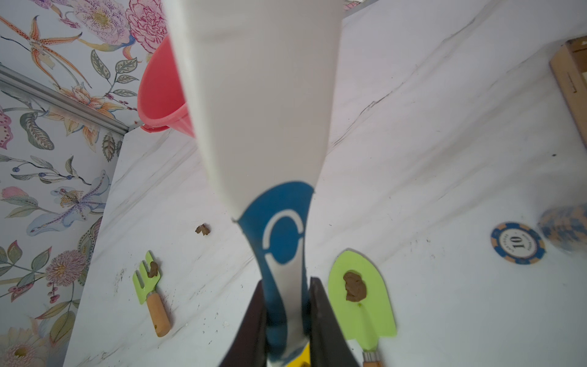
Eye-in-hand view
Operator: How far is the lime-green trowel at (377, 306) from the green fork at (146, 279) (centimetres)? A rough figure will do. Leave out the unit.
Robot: 48
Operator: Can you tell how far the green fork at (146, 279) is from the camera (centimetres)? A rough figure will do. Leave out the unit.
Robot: 46
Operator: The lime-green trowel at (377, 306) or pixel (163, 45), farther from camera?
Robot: pixel (163, 45)
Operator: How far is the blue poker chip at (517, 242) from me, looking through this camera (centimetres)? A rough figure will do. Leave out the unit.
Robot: 22
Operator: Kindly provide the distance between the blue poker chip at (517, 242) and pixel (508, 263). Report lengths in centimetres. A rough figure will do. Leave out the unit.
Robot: 2
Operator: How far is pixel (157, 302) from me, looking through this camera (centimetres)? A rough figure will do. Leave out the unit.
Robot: 41
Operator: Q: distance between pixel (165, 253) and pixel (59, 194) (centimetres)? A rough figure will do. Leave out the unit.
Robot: 43
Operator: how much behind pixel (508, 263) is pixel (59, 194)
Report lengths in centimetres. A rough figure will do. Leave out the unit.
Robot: 39
